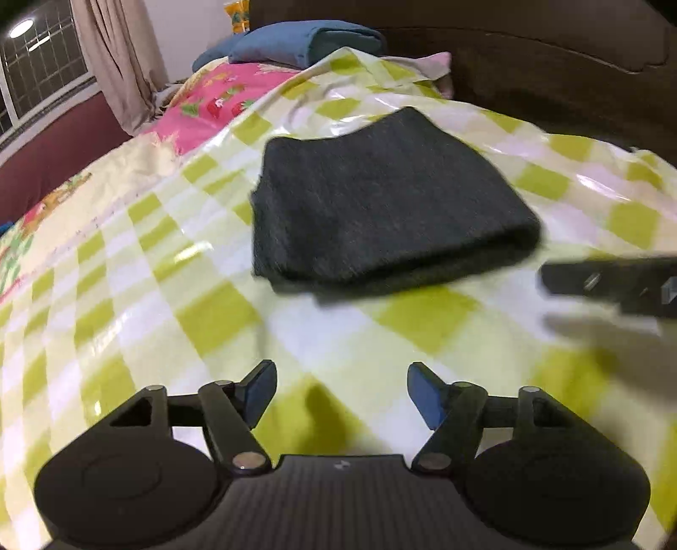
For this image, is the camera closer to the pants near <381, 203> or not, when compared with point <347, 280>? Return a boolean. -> false
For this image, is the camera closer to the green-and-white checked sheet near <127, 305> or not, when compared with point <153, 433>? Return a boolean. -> false
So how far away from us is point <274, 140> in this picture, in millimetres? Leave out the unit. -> 278
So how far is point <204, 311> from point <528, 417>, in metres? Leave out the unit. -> 0.227
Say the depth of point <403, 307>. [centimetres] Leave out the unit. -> 20.4
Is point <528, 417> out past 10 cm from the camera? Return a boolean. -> false
